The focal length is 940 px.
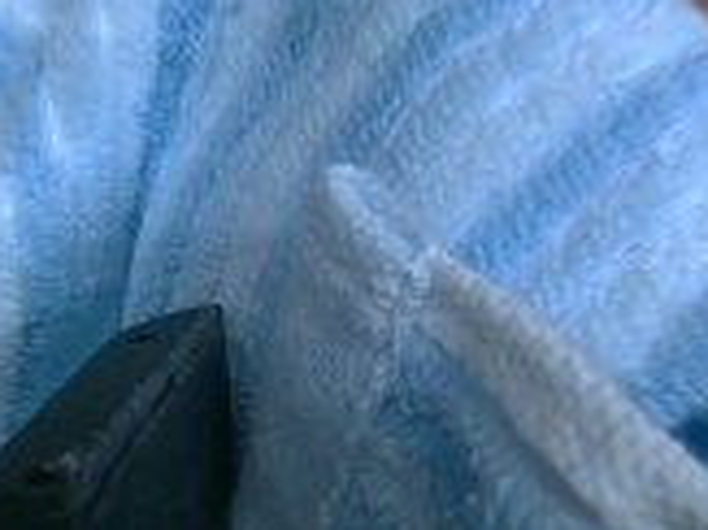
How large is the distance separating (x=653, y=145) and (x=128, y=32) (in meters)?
0.057

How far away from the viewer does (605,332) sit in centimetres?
7.1

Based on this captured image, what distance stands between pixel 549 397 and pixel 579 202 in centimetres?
1.7

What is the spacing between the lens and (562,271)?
2.89 inches

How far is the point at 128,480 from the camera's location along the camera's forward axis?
0.242ft

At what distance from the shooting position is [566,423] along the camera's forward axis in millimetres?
66

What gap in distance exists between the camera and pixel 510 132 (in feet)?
0.254

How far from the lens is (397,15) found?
0.275 feet

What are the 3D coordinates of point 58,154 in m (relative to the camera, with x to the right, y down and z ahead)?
(-0.030, -0.012, 0.103)

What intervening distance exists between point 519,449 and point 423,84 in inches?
1.27

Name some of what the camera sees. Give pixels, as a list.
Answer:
- towel [410, 115]

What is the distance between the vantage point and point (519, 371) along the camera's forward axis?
0.225 feet

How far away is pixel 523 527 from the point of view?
0.223 ft

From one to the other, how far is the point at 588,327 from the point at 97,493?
0.126ft

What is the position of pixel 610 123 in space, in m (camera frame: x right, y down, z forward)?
(0.021, -0.012, 0.076)
